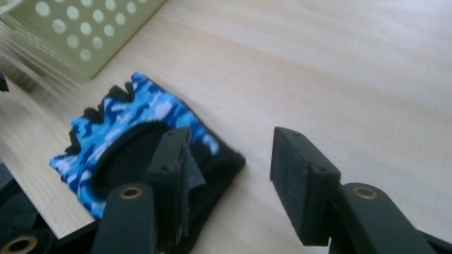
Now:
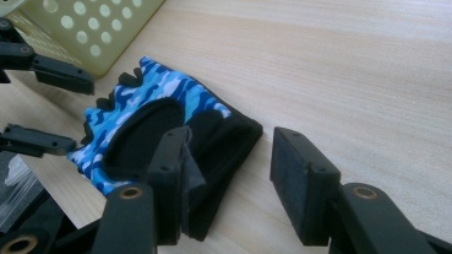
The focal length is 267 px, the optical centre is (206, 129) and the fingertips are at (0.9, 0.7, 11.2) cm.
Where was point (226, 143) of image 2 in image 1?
[212, 175]
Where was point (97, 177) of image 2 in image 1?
[84, 195]
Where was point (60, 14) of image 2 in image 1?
[52, 17]
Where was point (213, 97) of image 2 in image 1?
[203, 127]
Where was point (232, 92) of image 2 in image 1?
[220, 119]
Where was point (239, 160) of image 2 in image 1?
[221, 190]
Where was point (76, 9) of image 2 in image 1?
[69, 13]
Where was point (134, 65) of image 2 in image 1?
[125, 77]
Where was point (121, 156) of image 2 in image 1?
[110, 176]
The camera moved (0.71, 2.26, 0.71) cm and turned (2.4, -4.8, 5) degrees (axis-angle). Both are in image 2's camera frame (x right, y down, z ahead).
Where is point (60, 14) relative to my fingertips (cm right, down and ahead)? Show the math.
In image 1: (52, 17)
Lens distortion: small
Without the rotation = (52, 17) rotated by (-2.4, 4.8, -5) degrees = (74, 46)
Parallax in y = 46 - 14 = 32 px
Pixels from centre = 46 - 129 = -83 px
Depth = (focal length · move down - pixels from centre · move ahead) / parallax = (267 · 2.26 - (-83) · 0.71) / 32 = (603.42 - (-58.93)) / 32 = 662.35 / 32 = 20.7 cm
Right of the camera ≈ -11.4 cm
Down from the camera ≈ -9.1 cm
Offset = (right, down, depth) - fingertips = (-11.4, -9.1, 20.7) - (0.9, 0.7, 11.2) = (-12.3, -9.8, 9.5) cm
Between the fingers? no
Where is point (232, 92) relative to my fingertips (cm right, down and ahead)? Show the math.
In image 1: (220, 119)
Lens distortion: small
Without the rotation = (220, 119) rotated by (-2.4, 4.8, -5) degrees = (242, 128)
Parallax in y = 128 - 92 = 36 px
Pixels from centre = 128 - 129 = -1 px
Depth = (focal length · move down - pixels from centre · move ahead) / parallax = (267 · 2.26 - (-1) · 0.71) / 36 = (603.42 - (-0.71)) / 36 = 604.13 / 36 = 16.8 cm
Right of the camera = (x - centre x) · depth / focal length = (232 - 206) · 16.8 / 267 = 1.6 cm
Down from the camera = (y - centre y) · depth / focal length = (92 - 129) · 16.8 / 267 = -2.3 cm
Offset = (right, down, depth) - fingertips = (1.6, -2.3, 16.8) - (0.9, 0.7, 11.2) = (0.7, -3.0, 5.6) cm
Between the fingers? no
